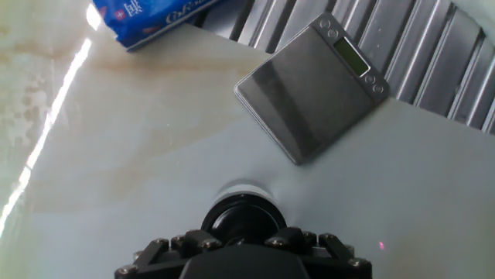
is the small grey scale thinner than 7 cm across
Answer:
no
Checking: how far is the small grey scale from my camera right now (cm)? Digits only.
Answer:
34.8
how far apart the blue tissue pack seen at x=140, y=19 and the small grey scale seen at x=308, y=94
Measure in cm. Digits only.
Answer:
17.2
